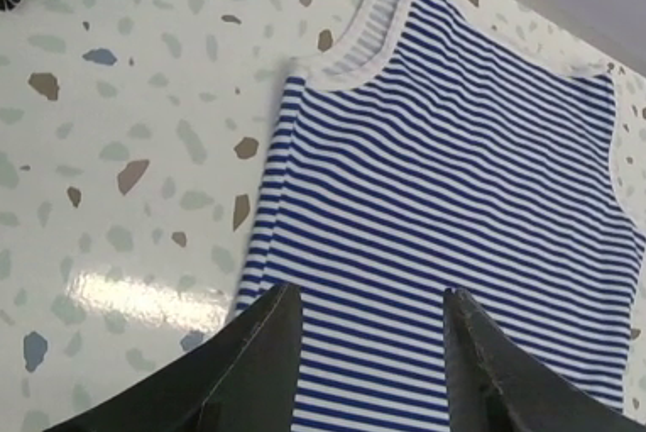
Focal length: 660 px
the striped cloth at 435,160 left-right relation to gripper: Right
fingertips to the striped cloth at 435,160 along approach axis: 305 mm
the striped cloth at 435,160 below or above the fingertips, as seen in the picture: Above
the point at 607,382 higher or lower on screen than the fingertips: Lower
